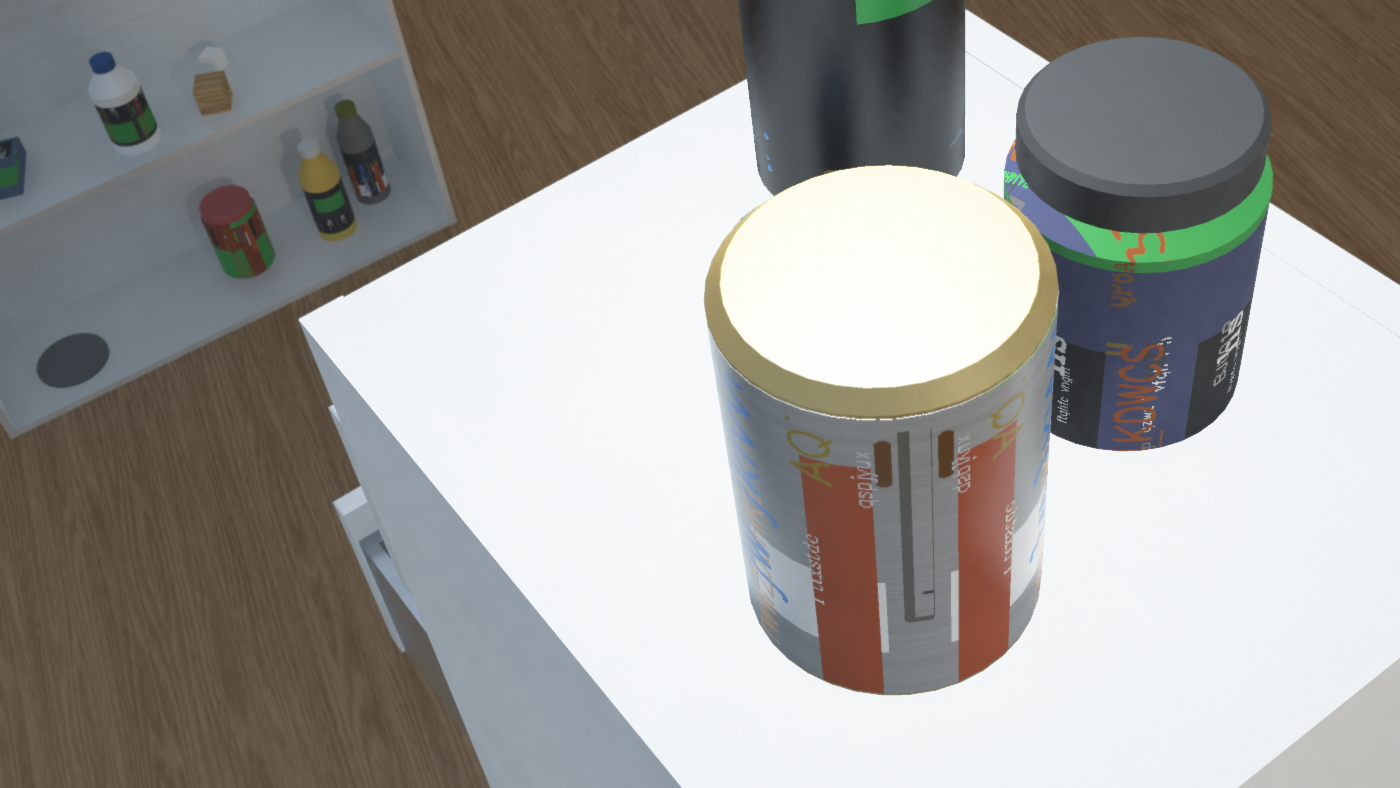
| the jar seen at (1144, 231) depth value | 393mm. |
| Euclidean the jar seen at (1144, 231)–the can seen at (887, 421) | 98mm. |
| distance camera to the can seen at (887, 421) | 334mm. |
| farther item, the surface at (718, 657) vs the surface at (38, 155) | The surface at (38, 155). |
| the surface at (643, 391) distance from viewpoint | 490mm. |
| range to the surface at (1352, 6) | 2672mm. |
